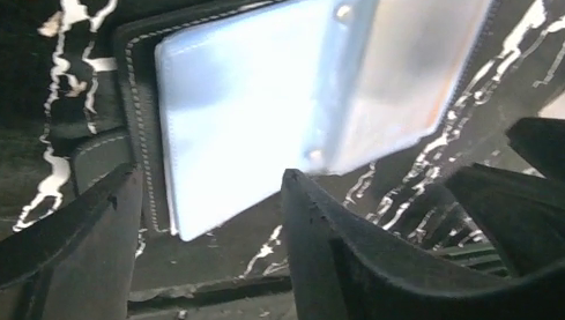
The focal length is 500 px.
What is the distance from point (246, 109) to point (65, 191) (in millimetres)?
70

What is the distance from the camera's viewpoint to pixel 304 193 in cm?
12.1

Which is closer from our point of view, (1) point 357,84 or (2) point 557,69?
(1) point 357,84

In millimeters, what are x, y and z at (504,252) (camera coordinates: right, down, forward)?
(78, 32, 191)

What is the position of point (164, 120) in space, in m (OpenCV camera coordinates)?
(-0.037, -0.012, 0.152)

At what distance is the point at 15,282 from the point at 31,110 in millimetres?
90

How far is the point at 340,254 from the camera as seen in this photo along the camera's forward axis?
8.7cm

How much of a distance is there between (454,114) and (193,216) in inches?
6.07

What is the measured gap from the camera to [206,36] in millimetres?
139

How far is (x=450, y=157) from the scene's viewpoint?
31.0cm

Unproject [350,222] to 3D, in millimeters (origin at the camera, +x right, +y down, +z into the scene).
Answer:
(13, 12, 104)

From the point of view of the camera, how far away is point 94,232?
0.093m

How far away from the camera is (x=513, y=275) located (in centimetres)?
19.1

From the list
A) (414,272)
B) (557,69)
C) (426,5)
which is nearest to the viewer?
(414,272)

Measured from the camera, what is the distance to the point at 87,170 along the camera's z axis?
16.8 centimetres

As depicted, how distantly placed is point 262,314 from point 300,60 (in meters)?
0.229

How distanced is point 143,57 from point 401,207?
0.745 ft

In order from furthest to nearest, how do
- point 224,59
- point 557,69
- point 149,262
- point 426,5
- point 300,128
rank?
point 557,69
point 149,262
point 300,128
point 426,5
point 224,59

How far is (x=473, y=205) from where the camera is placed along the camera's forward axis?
19.4 centimetres

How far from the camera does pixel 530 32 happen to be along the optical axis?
252 millimetres

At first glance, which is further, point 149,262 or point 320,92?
point 149,262

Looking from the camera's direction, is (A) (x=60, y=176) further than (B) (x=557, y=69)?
No
